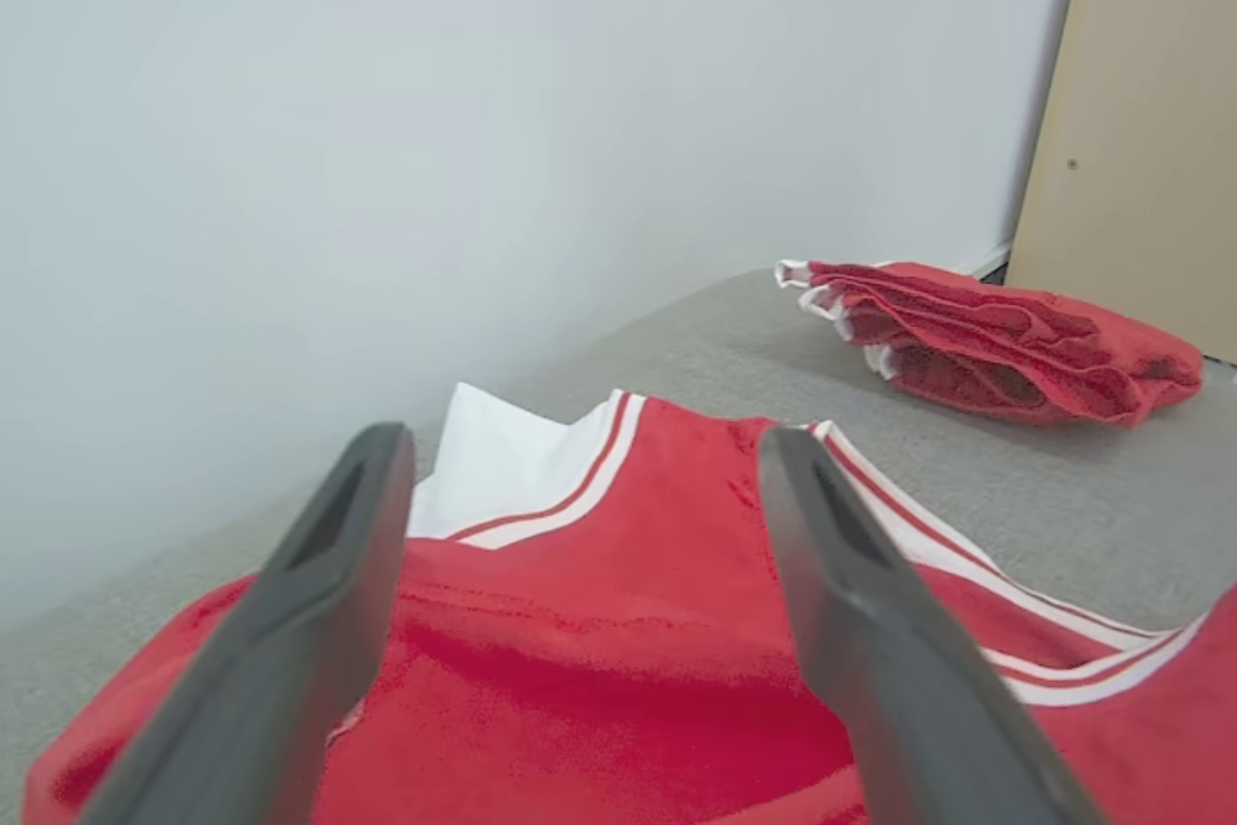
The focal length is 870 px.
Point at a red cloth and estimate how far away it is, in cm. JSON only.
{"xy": [1018, 356], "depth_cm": 36.0}
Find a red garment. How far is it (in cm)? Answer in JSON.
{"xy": [541, 820], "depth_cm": 21.3}
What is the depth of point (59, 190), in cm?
40.4
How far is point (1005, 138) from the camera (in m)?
1.133
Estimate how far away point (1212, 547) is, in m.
0.314
